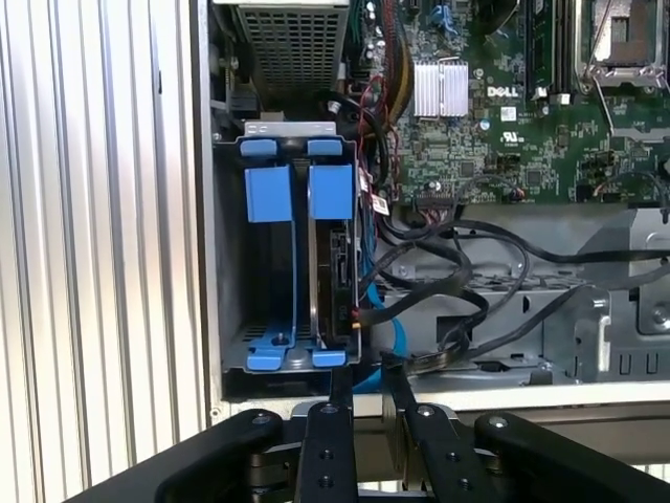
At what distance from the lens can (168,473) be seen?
0.259 ft

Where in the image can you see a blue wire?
[398, 336]

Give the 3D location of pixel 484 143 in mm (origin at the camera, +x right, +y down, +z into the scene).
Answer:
(125, -95, 345)

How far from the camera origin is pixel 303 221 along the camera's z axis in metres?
0.23

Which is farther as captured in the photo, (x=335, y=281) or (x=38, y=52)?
(x=38, y=52)

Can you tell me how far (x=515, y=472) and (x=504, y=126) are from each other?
31.8cm

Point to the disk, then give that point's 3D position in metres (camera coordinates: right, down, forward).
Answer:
(337, 278), at (0.002, 0.011, 0.212)

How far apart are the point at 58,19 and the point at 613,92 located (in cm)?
46.7

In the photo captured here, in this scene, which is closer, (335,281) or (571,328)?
(335,281)

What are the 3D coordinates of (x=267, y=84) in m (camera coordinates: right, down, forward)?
(-0.046, -0.120, 0.286)

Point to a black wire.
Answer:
[419,299]

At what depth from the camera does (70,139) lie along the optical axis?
33.8 centimetres

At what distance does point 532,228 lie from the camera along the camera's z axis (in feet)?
1.20

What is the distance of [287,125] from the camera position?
0.20 metres

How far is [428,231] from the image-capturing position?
33.7 cm

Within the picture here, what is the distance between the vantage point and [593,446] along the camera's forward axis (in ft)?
0.68

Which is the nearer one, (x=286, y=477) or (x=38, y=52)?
(x=286, y=477)

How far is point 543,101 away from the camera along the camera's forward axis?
34.3cm

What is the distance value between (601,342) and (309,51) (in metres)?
0.22

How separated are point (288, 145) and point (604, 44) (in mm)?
314
